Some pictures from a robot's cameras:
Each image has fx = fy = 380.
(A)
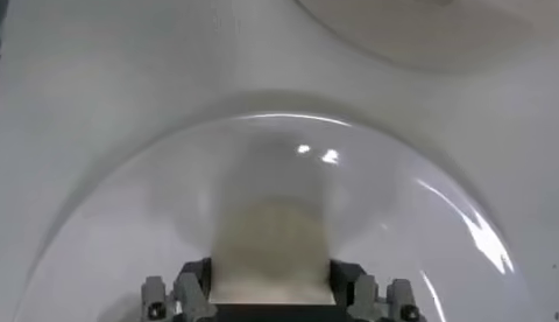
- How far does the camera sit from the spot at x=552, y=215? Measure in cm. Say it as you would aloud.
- Twenty-nine centimetres
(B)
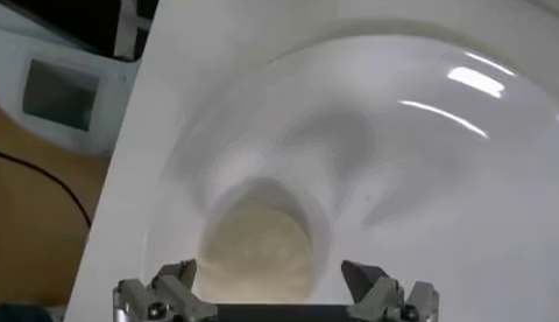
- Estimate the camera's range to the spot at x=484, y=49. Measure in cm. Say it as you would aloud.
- Twenty-nine centimetres
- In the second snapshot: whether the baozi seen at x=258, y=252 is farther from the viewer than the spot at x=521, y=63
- No
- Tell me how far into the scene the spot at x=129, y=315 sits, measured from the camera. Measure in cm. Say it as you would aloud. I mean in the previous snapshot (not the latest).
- Twenty-two centimetres
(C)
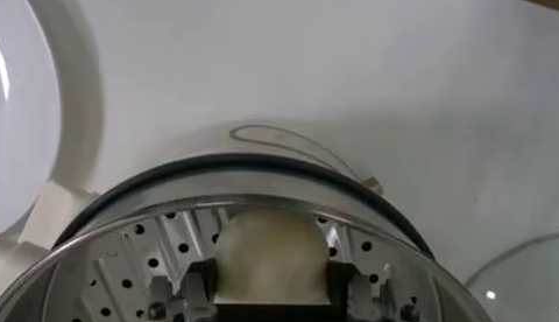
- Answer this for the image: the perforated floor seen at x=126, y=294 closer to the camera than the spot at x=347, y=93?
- Yes
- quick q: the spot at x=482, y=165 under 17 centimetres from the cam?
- No
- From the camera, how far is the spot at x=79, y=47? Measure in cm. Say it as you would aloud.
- Thirty-three centimetres
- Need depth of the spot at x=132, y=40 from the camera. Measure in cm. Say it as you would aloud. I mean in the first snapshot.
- Twenty-seven centimetres
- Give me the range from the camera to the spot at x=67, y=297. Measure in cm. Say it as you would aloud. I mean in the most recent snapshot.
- Twenty-four centimetres
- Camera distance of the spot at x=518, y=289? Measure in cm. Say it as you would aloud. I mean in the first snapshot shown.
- Twenty-five centimetres
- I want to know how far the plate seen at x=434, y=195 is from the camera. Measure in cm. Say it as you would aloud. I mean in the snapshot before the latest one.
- Twenty-seven centimetres
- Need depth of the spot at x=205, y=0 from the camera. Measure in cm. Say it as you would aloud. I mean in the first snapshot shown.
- Twenty-eight centimetres
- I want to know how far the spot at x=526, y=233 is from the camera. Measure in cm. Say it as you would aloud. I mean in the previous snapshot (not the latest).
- Twenty-seven centimetres
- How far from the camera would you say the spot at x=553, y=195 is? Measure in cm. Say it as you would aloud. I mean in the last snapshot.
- Forty-two centimetres
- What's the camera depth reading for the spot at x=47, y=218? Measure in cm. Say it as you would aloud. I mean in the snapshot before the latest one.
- One hundred one centimetres
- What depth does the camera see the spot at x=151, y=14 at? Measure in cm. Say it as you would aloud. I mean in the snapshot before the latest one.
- Eighty-one centimetres
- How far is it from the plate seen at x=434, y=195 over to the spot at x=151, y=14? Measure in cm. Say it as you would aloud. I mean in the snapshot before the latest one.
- Seventy-four centimetres
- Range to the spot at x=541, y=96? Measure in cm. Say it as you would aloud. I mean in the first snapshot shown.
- Thirty centimetres
